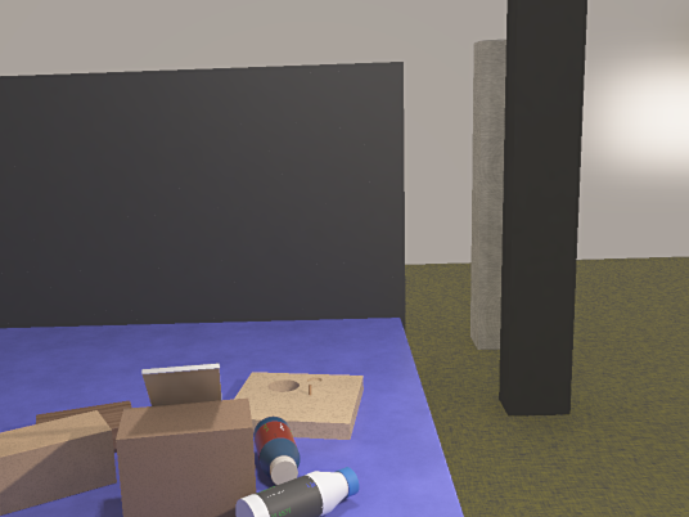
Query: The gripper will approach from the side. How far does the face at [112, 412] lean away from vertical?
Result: 90°
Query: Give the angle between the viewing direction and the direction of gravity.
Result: 77°
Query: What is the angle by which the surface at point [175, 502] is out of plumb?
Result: 0°
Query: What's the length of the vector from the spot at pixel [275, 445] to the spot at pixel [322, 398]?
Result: 19.0 centimetres
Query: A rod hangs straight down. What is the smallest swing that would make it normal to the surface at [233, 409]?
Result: 0°
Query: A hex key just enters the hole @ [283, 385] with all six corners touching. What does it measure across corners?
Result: 4.5 centimetres
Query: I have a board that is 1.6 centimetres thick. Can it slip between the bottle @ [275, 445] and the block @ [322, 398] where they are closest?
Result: yes
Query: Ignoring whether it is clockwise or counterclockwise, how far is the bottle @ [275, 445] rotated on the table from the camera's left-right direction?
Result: 77°
